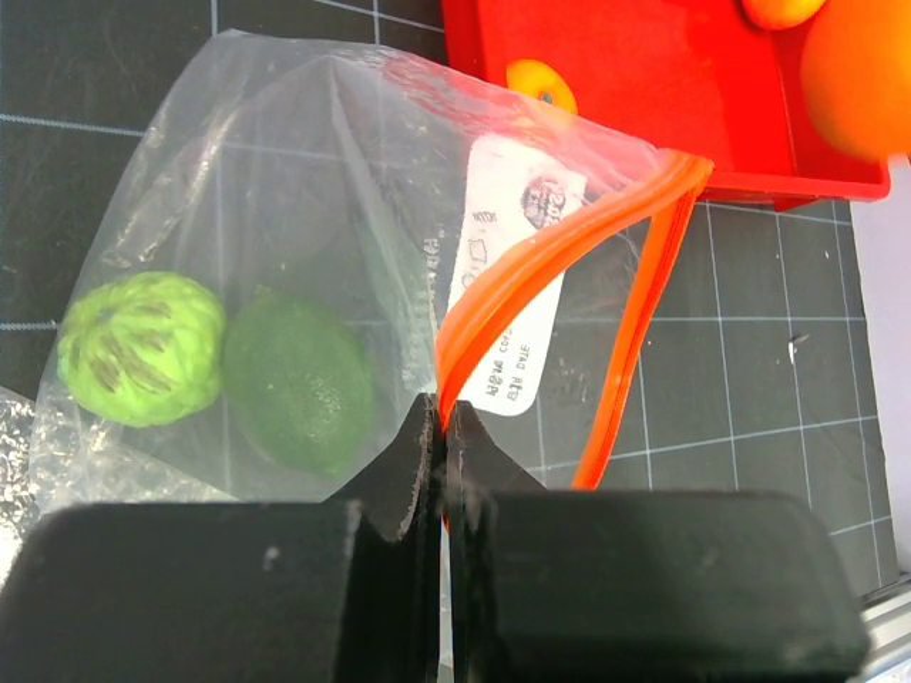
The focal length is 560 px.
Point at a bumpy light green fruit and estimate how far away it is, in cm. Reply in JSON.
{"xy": [140, 340], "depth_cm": 28.8}
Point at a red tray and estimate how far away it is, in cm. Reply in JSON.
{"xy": [681, 74], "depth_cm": 51.7}
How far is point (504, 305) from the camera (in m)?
0.136
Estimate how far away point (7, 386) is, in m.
0.269
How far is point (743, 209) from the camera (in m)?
0.542
